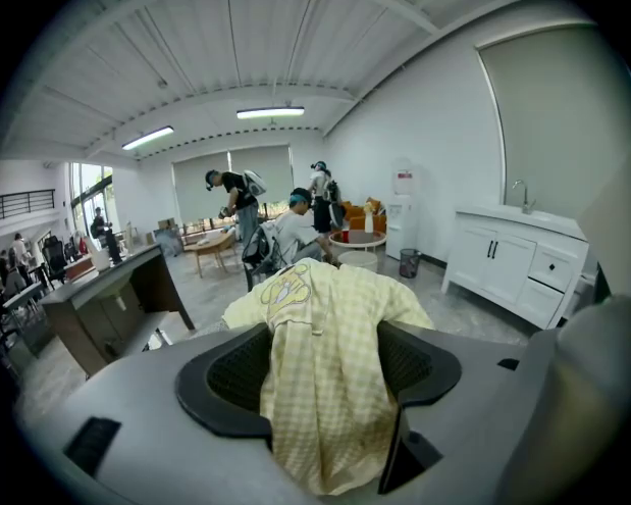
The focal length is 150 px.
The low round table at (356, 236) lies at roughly 1.6 metres from the camera.
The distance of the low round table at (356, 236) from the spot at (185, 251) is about 4.3 metres.
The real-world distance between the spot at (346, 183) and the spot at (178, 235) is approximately 4.5 metres.
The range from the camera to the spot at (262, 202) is 3.9 metres.
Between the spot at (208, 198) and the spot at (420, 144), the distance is 4.6 metres.
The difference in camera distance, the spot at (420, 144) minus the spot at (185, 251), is -2.0 metres.
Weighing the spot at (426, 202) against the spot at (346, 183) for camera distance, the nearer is the spot at (426, 202).
